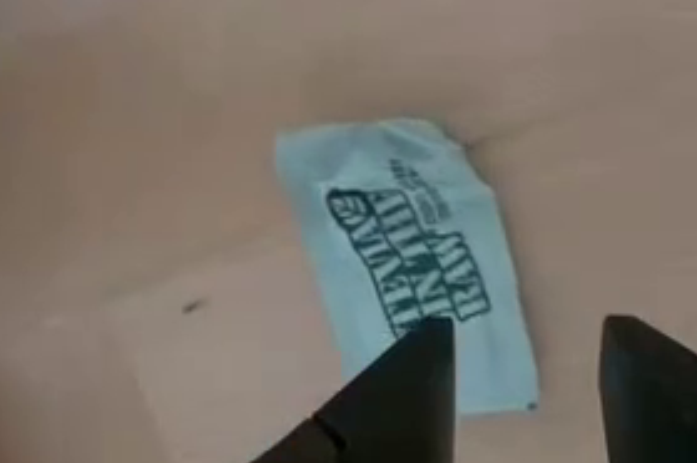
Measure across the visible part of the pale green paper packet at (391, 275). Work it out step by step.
True size ≈ 3.5 cm
Endpoints: (323, 295), (505, 243)
Apparent size = √((505 - 323)² + (295 - 243)²) = 189 px
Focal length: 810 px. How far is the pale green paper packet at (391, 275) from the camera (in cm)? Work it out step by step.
Depth = focal length × true size / apparent size = 810 × 3.5 / 189 = 15.0 cm
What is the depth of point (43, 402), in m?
0.164
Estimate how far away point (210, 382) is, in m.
0.156
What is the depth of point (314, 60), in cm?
14.2
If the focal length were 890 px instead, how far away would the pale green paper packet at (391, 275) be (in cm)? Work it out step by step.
Depth = focal length × true size / apparent size = 890 × 3.5 / 189 = 16.5 cm
